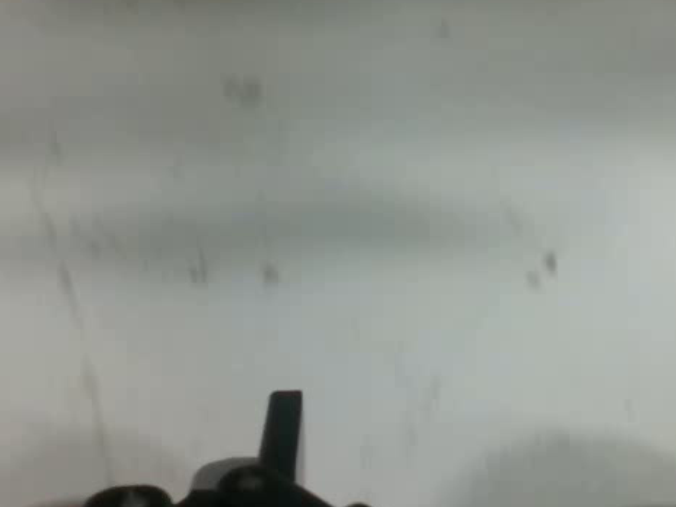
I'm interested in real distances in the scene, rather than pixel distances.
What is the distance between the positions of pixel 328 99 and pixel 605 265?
0.14 metres

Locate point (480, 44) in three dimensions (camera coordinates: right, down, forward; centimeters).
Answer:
(6.2, -9.1, 38.3)

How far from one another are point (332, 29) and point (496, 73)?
0.251 ft

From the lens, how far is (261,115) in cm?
38.8

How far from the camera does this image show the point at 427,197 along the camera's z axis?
0.36 metres

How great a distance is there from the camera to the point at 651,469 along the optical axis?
314 mm

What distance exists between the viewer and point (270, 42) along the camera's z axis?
400 millimetres

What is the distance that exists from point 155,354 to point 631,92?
222 millimetres

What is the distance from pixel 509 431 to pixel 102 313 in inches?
6.74

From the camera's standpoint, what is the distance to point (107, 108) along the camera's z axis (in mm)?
401

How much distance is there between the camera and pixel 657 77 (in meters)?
0.36

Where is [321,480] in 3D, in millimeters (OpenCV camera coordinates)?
(-6, 85, 329)

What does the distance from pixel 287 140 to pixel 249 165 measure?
2.0 centimetres

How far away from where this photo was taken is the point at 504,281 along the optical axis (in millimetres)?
344

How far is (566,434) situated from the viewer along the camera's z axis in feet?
1.06

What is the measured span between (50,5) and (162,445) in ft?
0.72

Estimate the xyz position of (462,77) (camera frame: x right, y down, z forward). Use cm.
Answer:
(5.3, -7.6, 37.9)

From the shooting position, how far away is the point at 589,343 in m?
0.33
